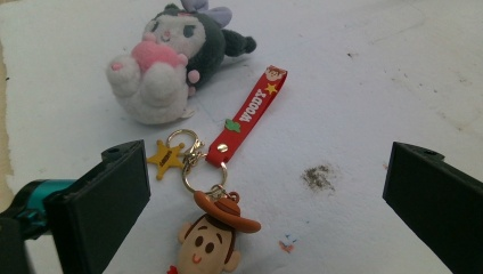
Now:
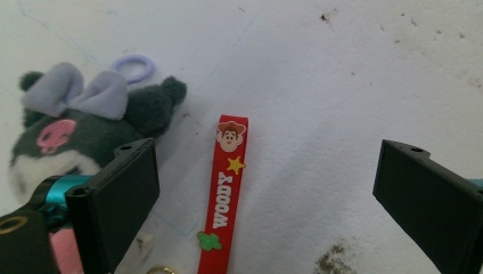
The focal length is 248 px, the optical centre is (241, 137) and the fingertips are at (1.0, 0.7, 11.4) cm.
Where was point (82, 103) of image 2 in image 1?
[205, 12]
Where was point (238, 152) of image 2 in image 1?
[276, 82]
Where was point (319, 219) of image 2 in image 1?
[315, 147]
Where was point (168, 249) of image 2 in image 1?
[198, 124]
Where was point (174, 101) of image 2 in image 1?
[247, 47]
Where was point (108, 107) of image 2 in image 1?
[220, 19]
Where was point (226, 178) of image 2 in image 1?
[261, 94]
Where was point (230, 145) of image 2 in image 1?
[272, 77]
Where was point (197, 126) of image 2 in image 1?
[250, 72]
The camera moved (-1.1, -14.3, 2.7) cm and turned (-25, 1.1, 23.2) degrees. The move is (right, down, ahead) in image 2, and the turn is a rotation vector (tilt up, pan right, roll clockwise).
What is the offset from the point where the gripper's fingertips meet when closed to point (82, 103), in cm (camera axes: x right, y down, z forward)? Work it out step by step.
Match in image 1: (205, 12)
Lens distortion: small
Corrected for the turn = (205, 12) rotated by (25, -1.1, -23.2) degrees = (91, -132)
Disparity in y = -132 - 103 = -235 px
Pixels from centre = -132 - 137 = -269 px
Depth = (focal length × move down - pixels from centre × move ahead) / disparity = (248 × (-14.3) - (-269) × 2.7) / (-235) = (-3546.4 - (-726.3)) / (-235) = -2820.1 / (-235) = 12.0 cm
Right of the camera = (x - centre x) × depth / focal length = (82 - 241) × 12.0 / 248 = -7.7 cm
Down from the camera = (y - centre y) × depth / focal length = (103 - 137) × 12.0 / 248 = -1.6 cm
From the fingertips = (right, down, depth) - fingertips = (-7.7, -1.6, 12.0) - (1.0, 0.7, 11.4) = (-8.7, -2.3, 0.6) cm
Is that point where the fingertips would close? no
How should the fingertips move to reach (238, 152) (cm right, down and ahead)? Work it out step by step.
Match in image 1: (276, 82)
Lens distortion: small
Corrected for the turn = (276, 82) rotated by (25, -1.1, -23.2) degrees = (223, -62)
Disparity in y = -62 - 152 = -214 px
Pixels from centre = -62 - 137 = -199 px
Depth = (focal length × move down - pixels from centre × move ahead) / disparity = (248 × (-14.3) - (-199) × 2.7) / (-214) = (-3546.4 - (-537.3)) / (-214) = -3009.1 / (-214) = 14.1 cm
Right of the camera = (x - centre x) × depth / focal length = (238 - 241) × 14.1 / 248 = -0.2 cm
Down from the camera = (y - centre y) × depth / focal length = (152 - 137) × 14.1 / 248 = 0.9 cm
From the fingertips = (right, down, depth) - fingertips = (-0.2, 0.9, 14.1) - (1.0, 0.7, 11.4) = (-1.2, 0.2, 2.7) cm
Is that point where the fingertips would close? no
